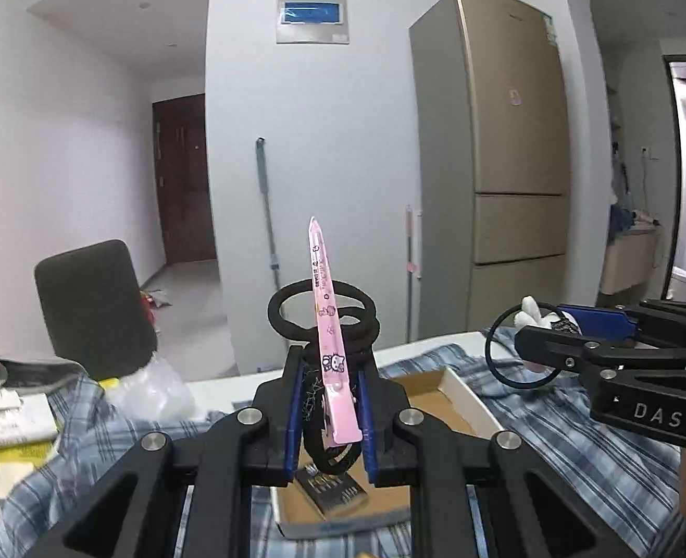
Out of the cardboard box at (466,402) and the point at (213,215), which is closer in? The cardboard box at (466,402).
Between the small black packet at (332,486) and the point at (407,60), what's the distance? 159.6 cm.
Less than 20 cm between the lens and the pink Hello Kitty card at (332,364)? Yes.
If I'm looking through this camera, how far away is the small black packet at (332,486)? 26.0 cm.
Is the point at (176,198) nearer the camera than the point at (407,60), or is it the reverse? The point at (407,60).
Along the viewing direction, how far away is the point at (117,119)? 227.6 cm.
